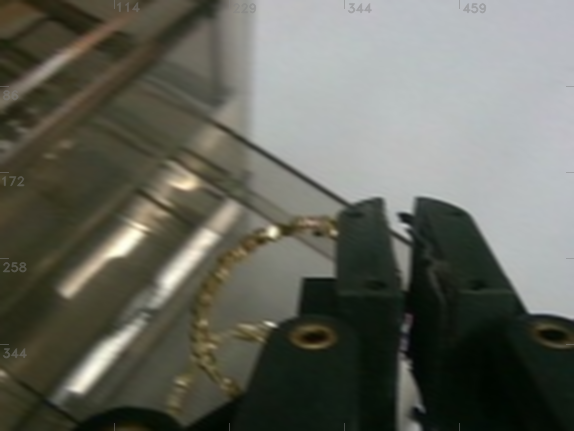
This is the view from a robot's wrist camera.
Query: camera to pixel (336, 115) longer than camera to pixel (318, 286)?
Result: Yes.
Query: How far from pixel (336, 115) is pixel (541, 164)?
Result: Roughly 92 mm.
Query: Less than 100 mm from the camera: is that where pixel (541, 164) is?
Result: No.
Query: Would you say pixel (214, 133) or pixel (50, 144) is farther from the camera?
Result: Pixel (214, 133) is farther.
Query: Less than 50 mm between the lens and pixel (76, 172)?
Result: No.
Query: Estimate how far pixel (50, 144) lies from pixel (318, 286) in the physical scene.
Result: They're about 50 mm apart.
